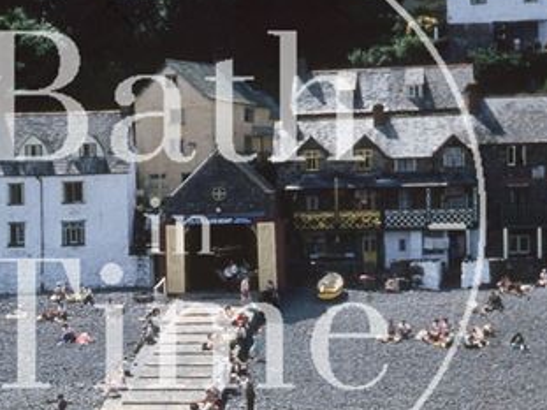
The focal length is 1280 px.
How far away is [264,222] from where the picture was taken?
44.4 m

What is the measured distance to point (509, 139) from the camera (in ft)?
160

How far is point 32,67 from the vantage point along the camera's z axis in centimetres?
5904

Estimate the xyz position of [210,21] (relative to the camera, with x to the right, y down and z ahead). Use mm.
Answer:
(-3119, -8980, 63014)

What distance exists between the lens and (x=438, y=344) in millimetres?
36837

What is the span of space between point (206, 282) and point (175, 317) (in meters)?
5.71

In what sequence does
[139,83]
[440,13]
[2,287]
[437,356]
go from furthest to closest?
1. [440,13]
2. [139,83]
3. [2,287]
4. [437,356]

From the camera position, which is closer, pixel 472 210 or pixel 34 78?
pixel 472 210

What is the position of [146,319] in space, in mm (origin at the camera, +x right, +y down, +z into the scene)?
(-3867, 3496, 38853)

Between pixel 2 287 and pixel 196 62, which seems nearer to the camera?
pixel 2 287

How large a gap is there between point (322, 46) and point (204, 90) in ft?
53.2

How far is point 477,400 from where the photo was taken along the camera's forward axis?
107 ft

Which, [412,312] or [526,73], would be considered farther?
[526,73]

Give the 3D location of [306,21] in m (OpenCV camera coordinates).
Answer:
(1.70, -9.45, 66.71)

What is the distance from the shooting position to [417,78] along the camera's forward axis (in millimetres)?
54193

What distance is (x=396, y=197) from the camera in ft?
156

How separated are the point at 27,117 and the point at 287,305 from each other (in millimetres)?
13241

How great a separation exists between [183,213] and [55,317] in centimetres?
699

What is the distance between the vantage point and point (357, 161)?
4768cm

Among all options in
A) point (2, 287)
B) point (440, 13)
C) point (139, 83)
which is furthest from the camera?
point (440, 13)

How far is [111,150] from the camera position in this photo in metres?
46.2

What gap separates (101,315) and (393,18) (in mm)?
33080

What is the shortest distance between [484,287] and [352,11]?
2770cm
